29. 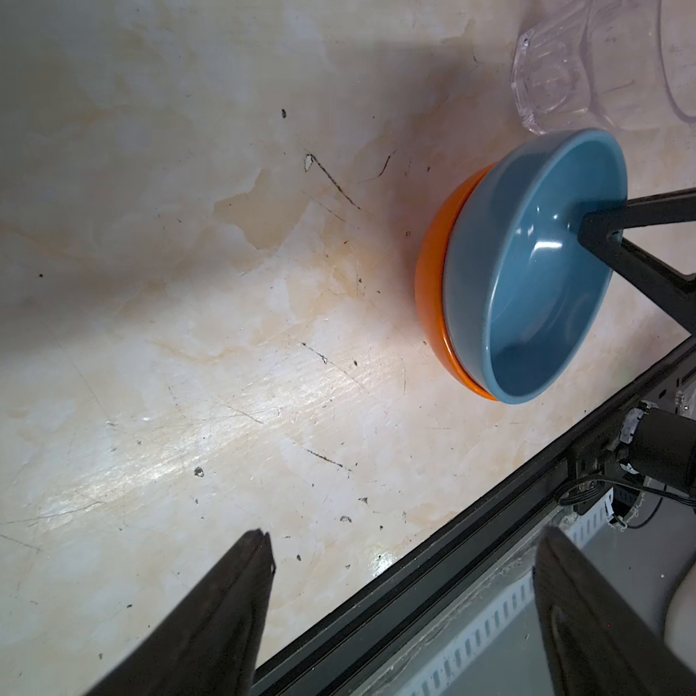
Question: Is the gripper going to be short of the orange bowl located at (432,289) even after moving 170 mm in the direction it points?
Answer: No

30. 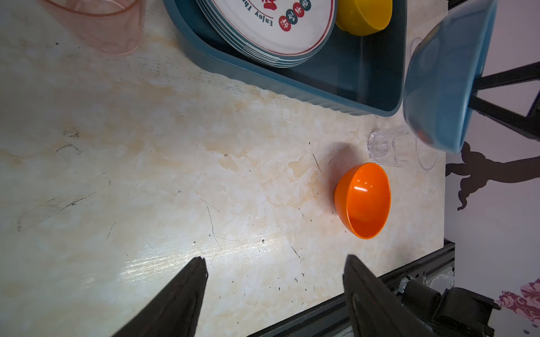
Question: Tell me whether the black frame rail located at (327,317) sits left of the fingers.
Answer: No

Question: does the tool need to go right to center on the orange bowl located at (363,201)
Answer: Yes

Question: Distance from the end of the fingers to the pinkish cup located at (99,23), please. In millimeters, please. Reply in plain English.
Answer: roughly 183 mm

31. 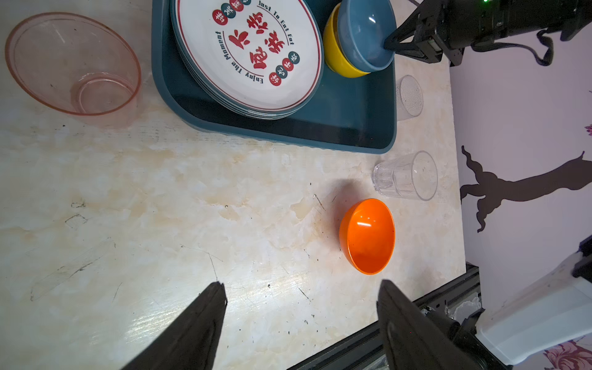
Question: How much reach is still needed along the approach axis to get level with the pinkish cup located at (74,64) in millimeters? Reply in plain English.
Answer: Roughly 178 mm.

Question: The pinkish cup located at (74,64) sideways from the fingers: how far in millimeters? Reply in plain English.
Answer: 227 mm left, approximately.

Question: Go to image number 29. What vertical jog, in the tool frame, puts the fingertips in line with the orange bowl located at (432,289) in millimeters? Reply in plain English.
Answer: Nudge it 25 mm up.

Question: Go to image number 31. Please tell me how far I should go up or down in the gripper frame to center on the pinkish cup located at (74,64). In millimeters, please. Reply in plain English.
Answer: 88 mm up relative to the gripper axis.

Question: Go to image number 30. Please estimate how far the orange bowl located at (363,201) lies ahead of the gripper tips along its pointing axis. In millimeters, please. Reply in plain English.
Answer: About 209 mm, forward only.

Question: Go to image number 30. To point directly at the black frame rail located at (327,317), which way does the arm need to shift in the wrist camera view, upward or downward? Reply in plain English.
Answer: It's down.

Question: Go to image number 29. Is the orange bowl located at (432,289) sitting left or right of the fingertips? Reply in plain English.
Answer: Right, I think.

